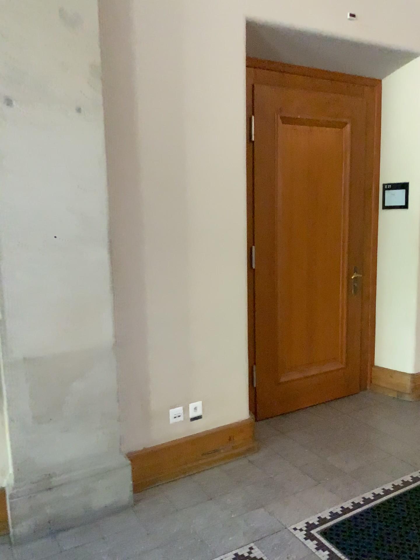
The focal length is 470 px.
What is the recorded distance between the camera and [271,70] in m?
3.22

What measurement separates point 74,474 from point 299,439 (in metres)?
1.53

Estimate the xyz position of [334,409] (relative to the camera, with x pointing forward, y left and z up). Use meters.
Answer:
(3.65, -0.97, -1.05)

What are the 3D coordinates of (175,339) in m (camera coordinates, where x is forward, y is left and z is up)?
(2.73, 0.20, -0.38)

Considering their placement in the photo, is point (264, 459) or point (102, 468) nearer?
point (102, 468)

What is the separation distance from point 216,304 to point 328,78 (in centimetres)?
193

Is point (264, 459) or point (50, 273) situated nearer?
point (50, 273)

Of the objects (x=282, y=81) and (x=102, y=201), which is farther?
(x=282, y=81)

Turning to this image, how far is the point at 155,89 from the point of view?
2502 mm

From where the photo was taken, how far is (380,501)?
2.49 meters

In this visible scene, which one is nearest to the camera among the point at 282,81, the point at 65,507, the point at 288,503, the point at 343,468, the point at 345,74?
the point at 65,507

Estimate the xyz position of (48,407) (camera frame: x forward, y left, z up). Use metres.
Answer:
(2.28, 0.78, -0.65)

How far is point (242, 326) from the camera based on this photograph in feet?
9.64

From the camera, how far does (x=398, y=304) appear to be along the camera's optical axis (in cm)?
383

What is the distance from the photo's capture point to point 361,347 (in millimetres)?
3893

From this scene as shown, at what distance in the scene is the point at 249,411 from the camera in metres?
3.06

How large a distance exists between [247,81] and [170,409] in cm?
215

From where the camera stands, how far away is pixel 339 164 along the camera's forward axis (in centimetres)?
361

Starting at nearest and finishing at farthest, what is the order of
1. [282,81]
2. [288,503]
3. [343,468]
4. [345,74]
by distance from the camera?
[288,503] → [343,468] → [282,81] → [345,74]

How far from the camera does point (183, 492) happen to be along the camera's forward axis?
2.62m

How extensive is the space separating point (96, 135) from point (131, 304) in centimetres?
89

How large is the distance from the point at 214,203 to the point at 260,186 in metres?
0.66

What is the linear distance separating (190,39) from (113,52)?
0.46 meters
